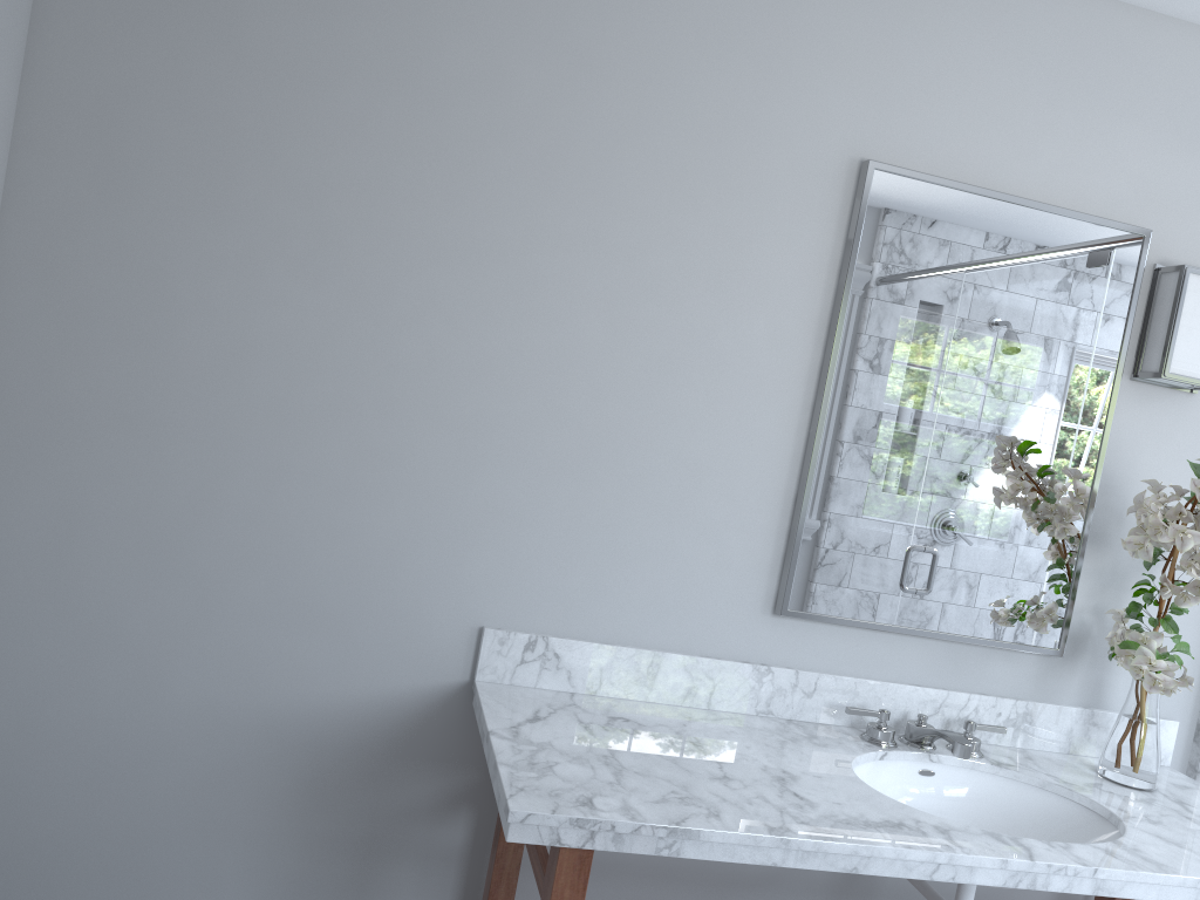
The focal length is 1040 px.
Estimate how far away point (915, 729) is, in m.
2.192
